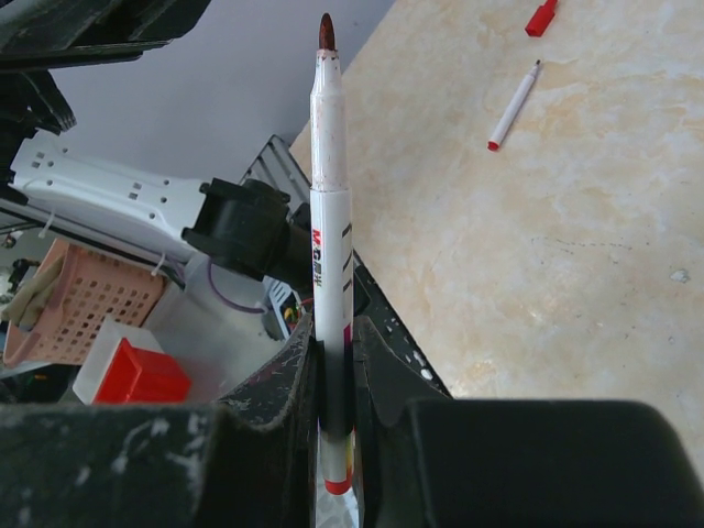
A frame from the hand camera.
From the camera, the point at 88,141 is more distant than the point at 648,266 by 34.4 cm.
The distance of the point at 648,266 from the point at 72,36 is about 30.7 cm.
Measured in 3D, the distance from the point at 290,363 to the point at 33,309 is 78.4 cm.
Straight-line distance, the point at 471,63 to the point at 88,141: 52.8 cm.
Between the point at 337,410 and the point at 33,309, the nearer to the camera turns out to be the point at 337,410.
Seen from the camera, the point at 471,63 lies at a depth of 44.0 cm.
